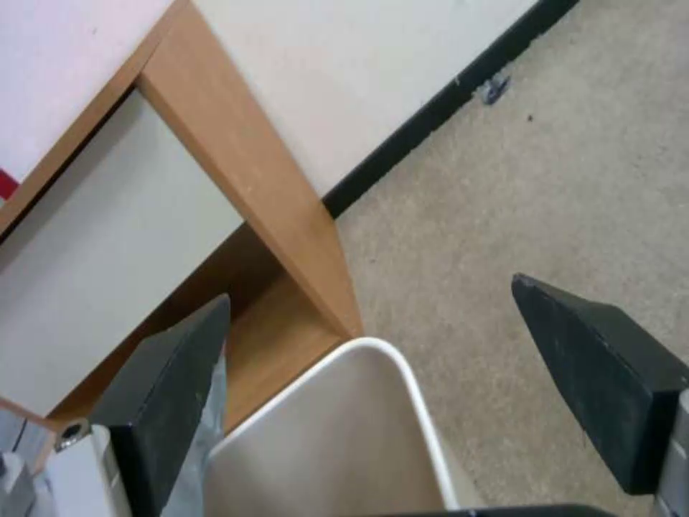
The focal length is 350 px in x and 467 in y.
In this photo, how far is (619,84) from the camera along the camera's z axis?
0.574 m

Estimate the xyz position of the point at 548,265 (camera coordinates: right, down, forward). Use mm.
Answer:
(292, 7, 496)

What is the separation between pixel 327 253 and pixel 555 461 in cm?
40.4

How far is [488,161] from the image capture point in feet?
2.143

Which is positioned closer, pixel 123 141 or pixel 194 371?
pixel 194 371

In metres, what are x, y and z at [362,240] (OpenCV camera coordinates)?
(0.039, -0.029, 0.745)

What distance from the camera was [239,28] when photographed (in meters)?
0.610

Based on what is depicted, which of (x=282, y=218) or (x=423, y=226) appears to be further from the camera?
(x=423, y=226)

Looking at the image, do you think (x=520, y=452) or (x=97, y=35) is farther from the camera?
(x=97, y=35)

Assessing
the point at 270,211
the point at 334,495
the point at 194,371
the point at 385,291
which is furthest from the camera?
the point at 385,291

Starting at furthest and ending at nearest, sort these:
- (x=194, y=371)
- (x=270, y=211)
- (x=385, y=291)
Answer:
(x=385, y=291)
(x=270, y=211)
(x=194, y=371)

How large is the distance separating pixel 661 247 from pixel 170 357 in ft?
1.819

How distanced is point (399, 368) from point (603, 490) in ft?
0.980

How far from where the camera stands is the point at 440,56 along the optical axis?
71.8 centimetres

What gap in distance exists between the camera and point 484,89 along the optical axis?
2.485ft

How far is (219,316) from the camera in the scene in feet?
0.375

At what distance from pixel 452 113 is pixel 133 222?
0.653 metres

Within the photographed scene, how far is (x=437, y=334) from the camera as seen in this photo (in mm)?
542

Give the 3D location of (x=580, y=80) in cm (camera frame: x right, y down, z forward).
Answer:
(42.5, -24.0, 62.2)

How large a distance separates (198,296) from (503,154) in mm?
697

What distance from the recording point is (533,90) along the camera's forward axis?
677 millimetres

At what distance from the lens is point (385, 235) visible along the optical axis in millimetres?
715

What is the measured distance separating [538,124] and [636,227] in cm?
23.4
